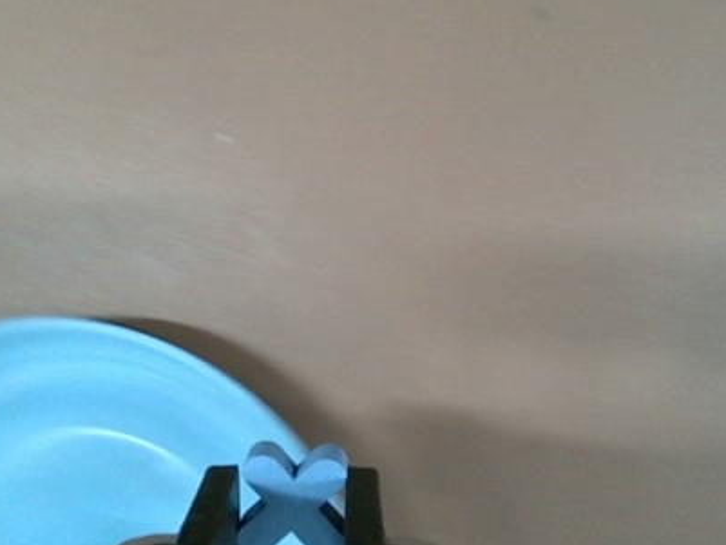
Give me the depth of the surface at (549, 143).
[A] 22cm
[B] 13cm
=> [A]
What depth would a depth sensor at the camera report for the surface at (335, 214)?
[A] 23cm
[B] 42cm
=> [A]
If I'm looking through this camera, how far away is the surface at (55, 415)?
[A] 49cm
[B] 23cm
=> [B]
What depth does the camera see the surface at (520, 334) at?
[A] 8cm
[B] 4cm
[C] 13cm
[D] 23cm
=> [D]
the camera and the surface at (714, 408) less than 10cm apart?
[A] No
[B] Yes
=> [A]
